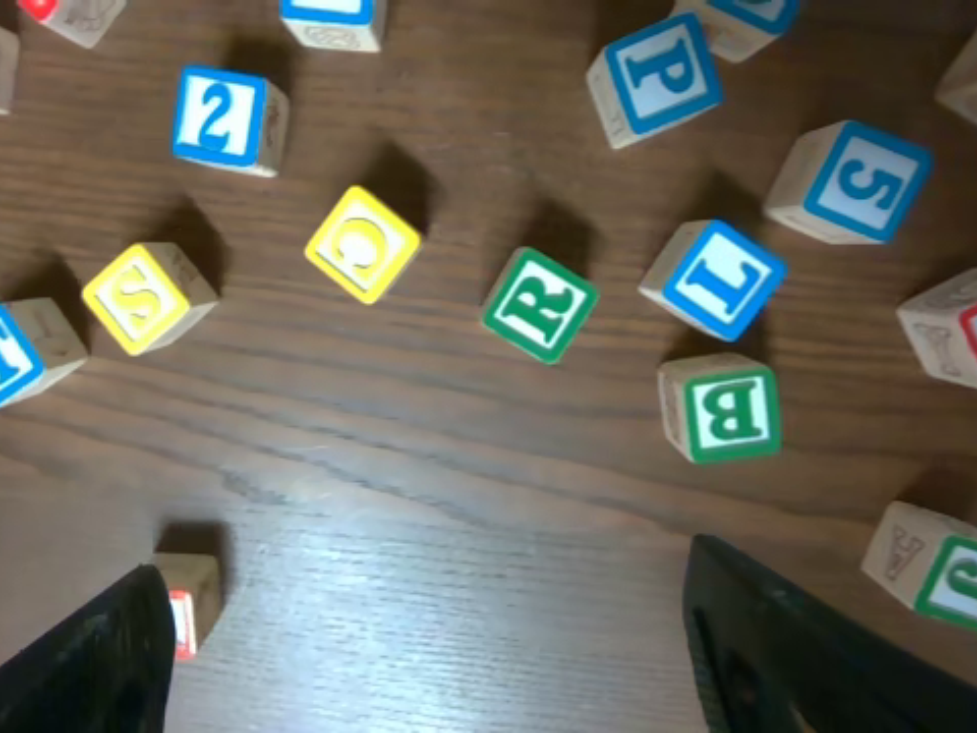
Moving from the block located at (17, 349) to the cube located at (853, 174), does the horizontal pixel coordinate increase?
a) no
b) yes

b

If I'm looking into the lens and want the block located at (17, 349) moved next to the cube located at (853, 174), do I move it to my left or right?
a) right
b) left

b

